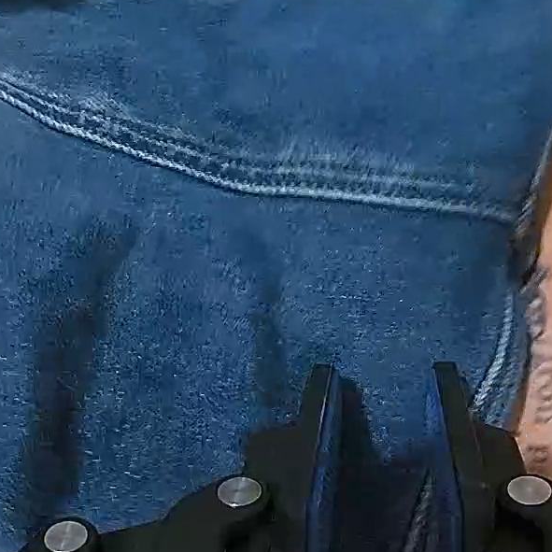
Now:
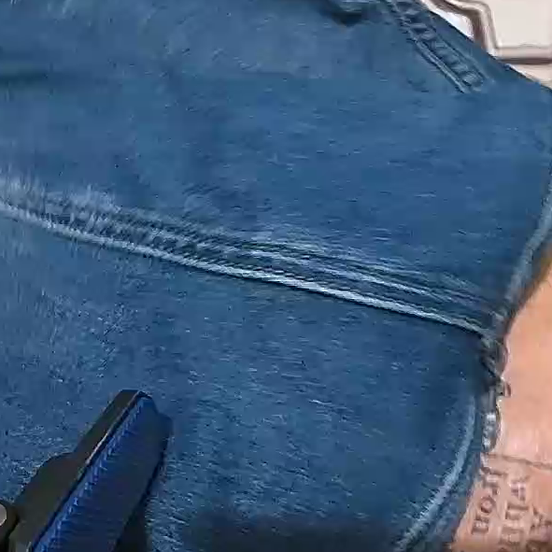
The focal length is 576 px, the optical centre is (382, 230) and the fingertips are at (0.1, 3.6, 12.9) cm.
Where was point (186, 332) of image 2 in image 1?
[219, 253]
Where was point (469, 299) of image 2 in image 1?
[495, 188]
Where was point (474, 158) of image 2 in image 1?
[474, 54]
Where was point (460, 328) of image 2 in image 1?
[490, 218]
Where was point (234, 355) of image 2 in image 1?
[268, 275]
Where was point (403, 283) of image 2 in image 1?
[428, 180]
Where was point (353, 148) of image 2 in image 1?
[354, 63]
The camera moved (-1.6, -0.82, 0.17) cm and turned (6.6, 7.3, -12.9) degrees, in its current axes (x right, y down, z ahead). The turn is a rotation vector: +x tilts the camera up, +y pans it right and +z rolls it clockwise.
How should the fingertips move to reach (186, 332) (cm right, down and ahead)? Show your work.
In image 1: (219, 253)
Lens distortion: noticeable, but triangulation still works here
With the camera's turn undone = (219, 253) rotated by (-6.6, -7.3, 12.9) degrees = (126, 274)
Disparity in x = 126 - 186 = -60 px
Pixels from centre = 126 - 382 = -256 px
Depth = (focal length * move right - pixels from centre * move ahead) / disparity = (576 * (-1.6) - (-256) * 0.17) / (-60) = (-921.6 - (-43.52)) / (-60) = -878.08 / (-60) = 14.6 cm
Right of the camera ~ -5.3 cm
Down from the camera ~ 2.7 cm
Offset = (right, down, depth) - fingertips = (-5.3, 2.7, 14.6) - (0.1, 3.6, 12.9) = (-5.4, -0.9, 1.7) cm
Between the fingers? no
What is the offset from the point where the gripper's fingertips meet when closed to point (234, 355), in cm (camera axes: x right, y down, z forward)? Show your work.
In image 1: (268, 275)
Lens distortion: small
With the camera's turn undone = (268, 275) rotated by (-6.6, -7.3, 12.9) degrees = (172, 308)
Disparity in x = 172 - 234 = -62 px
Pixels from centre = 172 - 382 = -210 px
Depth = (focal length * move right - pixels from centre * move ahead) / disparity = (576 * (-1.6) - (-210) * 0.17) / (-62) = (-921.6 - (-35.7)) / (-62) = -885.9 / (-62) = 14.3 cm
Right of the camera ~ -3.8 cm
Down from the camera ~ 3.2 cm
Offset = (right, down, depth) - fingertips = (-3.8, 3.2, 14.3) - (0.1, 3.6, 12.9) = (-3.9, -0.4, 1.4) cm
Between the fingers? maybe
